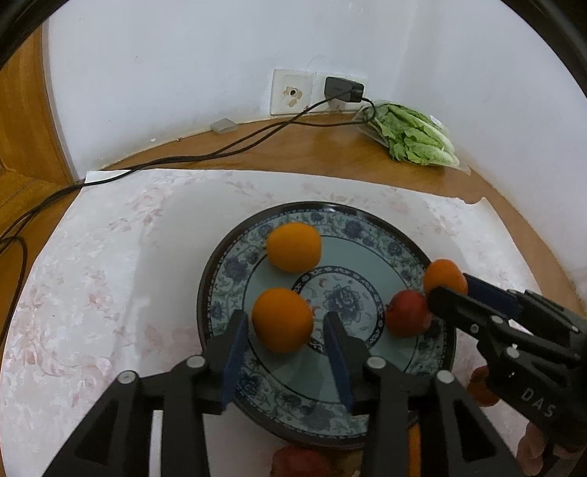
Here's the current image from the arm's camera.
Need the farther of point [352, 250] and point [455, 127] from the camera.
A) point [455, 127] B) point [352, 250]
A)

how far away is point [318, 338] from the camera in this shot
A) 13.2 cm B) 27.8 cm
A)

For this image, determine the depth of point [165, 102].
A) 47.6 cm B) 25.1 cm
B)

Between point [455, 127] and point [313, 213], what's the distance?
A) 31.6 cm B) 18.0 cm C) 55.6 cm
C)

